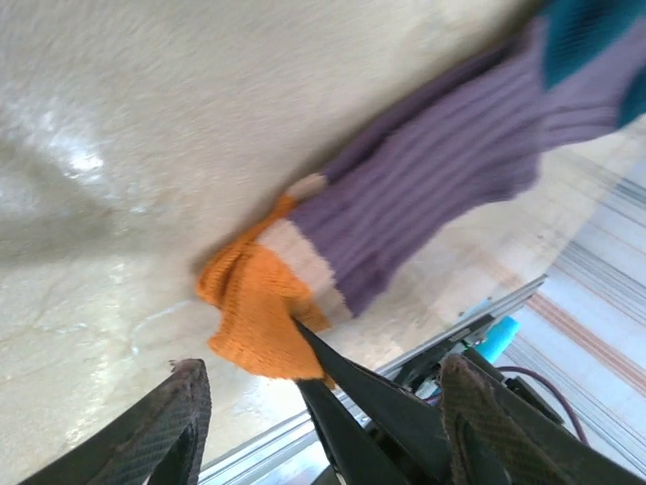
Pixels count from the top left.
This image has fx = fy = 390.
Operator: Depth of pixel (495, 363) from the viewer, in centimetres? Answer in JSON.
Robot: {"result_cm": 73.7}
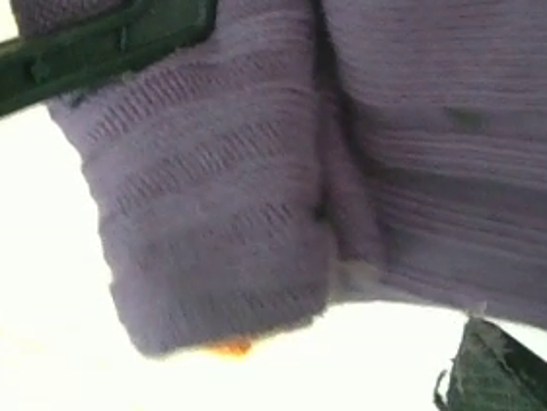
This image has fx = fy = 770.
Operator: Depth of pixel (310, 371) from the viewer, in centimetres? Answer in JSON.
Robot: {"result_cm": 15.4}
